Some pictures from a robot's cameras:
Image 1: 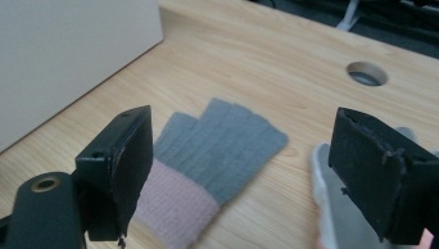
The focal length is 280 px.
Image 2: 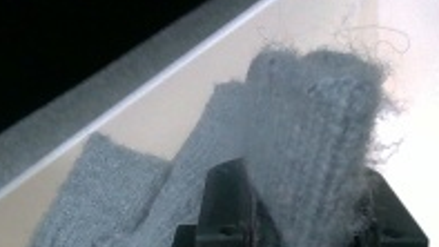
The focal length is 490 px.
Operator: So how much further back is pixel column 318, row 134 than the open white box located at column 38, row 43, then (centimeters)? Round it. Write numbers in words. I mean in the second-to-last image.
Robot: four centimetres
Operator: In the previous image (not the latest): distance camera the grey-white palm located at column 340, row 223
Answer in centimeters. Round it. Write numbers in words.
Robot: twenty centimetres
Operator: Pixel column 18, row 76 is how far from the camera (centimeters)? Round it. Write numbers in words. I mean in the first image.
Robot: twenty-five centimetres
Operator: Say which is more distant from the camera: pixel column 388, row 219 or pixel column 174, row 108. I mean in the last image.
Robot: pixel column 174, row 108
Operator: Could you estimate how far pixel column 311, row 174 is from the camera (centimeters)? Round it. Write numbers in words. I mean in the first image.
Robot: twenty-six centimetres
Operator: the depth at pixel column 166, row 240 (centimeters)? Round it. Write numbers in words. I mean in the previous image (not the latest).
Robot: twenty-one centimetres
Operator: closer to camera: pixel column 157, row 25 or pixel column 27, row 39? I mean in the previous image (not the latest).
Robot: pixel column 27, row 39
